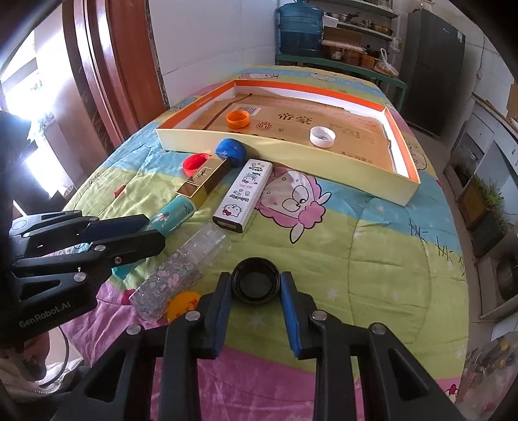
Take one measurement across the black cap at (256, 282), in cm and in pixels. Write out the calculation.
Physical size ≈ 3.0 cm
Endpoints: (256, 257), (256, 305)
Size in the image = 305 − 257 = 48 px
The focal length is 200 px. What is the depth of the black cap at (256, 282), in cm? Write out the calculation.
Depth = focal length × physical size / size in the image = 200 × 3.0 / 48 = 12.5 cm
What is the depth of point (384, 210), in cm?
16.0
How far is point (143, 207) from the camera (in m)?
0.171
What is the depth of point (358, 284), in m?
0.123
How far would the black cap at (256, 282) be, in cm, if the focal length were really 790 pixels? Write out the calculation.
Depth = focal length × physical size / size in the image = 790 × 3.0 / 48 = 49.4 cm
